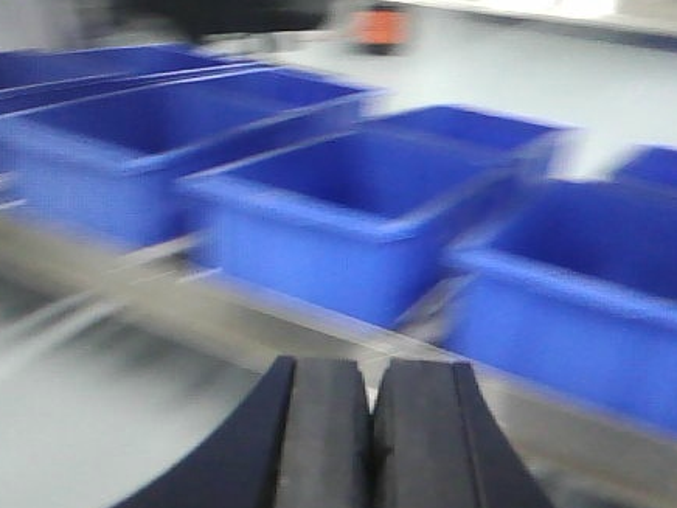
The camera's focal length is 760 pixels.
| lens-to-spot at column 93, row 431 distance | 46.7in |
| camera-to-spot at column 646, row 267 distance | 51.5in |
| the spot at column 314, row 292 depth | 45.4in |
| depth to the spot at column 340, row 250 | 42.7in |
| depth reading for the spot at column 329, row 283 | 44.5in |
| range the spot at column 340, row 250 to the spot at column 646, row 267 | 22.5in |
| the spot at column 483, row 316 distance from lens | 40.0in |
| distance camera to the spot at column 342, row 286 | 44.1in |
